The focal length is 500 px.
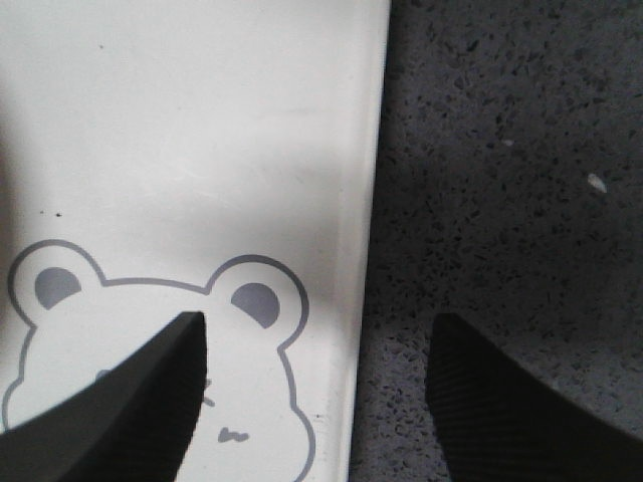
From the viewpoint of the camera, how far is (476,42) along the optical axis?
15.3cm

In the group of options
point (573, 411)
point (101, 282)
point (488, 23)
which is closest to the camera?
point (573, 411)

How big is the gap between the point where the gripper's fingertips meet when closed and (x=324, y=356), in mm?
51

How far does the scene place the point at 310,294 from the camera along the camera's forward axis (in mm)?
167

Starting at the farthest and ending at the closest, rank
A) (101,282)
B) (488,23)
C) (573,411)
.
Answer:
(101,282) > (488,23) > (573,411)

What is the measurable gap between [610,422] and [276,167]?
140 millimetres

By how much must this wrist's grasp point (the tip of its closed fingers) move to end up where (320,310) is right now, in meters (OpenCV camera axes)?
(0.000, -0.001, 0.047)

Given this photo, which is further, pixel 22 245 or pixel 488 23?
pixel 22 245

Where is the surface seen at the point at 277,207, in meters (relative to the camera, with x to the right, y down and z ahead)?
(-0.014, -0.006, 0.164)

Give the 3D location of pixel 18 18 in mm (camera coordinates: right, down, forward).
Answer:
(-98, -66, 162)

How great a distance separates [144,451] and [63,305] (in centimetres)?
11.6

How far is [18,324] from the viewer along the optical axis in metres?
0.176

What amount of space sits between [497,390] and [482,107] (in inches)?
3.88

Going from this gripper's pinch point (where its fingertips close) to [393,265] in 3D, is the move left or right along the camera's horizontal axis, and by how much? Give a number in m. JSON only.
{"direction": "right", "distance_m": 0.024}

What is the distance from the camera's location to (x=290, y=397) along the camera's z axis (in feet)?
0.566

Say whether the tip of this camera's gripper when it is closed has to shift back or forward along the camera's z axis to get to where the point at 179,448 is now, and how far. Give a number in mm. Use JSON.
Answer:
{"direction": "back", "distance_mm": 26}

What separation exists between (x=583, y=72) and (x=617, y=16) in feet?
0.059

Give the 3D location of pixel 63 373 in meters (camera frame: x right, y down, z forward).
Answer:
(-0.091, 0.053, 0.177)

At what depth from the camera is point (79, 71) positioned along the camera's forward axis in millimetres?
163

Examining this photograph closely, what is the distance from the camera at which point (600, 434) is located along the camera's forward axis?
7.1 cm

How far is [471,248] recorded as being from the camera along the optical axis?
0.163 metres

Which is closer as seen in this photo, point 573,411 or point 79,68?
point 573,411

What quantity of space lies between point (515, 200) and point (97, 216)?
0.451ft

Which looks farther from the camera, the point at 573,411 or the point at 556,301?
the point at 556,301

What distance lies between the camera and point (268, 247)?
0.544 feet

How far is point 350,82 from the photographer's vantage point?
156 mm

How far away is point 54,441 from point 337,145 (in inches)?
4.53
